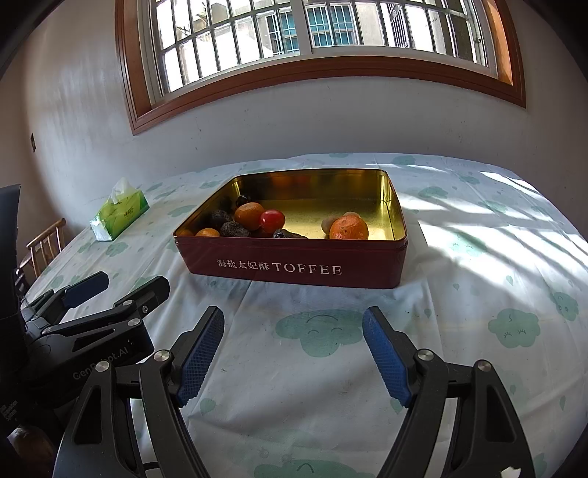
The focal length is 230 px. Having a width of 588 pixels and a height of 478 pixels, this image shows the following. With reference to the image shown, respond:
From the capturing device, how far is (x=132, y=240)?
0.348 meters

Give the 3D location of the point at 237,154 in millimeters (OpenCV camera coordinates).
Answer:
(-189, -330, 716)

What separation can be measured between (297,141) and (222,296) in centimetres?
58.9

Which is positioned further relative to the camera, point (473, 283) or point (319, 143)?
point (319, 143)

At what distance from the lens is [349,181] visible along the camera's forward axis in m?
0.307

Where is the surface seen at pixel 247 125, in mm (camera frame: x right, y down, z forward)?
(-148, -408, 647)

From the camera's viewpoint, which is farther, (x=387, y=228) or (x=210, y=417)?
(x=387, y=228)

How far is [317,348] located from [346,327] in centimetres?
2.9

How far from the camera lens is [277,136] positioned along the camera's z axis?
65.1 centimetres

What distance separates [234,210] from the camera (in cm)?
35.3

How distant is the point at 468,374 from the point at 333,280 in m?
0.142

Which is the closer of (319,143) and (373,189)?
(373,189)

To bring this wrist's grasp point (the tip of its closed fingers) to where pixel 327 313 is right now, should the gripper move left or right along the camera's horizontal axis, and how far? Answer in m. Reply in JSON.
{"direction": "right", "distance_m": 0.028}

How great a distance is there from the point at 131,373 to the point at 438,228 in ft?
1.030

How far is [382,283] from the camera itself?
0.182 metres

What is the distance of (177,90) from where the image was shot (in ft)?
2.298

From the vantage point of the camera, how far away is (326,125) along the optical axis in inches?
23.62

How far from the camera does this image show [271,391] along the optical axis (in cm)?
13.2

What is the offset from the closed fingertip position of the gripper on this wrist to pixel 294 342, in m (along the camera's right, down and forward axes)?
(0.001, 0.033, 0.033)

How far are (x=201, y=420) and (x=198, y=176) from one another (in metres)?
0.601

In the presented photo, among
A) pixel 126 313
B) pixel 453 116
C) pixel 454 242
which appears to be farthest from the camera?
pixel 453 116

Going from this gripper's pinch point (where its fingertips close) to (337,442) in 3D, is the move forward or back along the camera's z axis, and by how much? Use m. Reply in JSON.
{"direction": "back", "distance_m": 0.033}

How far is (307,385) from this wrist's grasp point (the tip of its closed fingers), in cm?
5.5

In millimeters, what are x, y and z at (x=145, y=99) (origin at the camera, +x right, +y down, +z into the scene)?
(-647, -665, 673)

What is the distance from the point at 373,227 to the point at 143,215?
48.1 centimetres

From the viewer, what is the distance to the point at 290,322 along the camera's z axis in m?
0.177

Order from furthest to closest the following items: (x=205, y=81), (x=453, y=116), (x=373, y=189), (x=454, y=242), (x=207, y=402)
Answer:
1. (x=205, y=81)
2. (x=453, y=116)
3. (x=373, y=189)
4. (x=454, y=242)
5. (x=207, y=402)
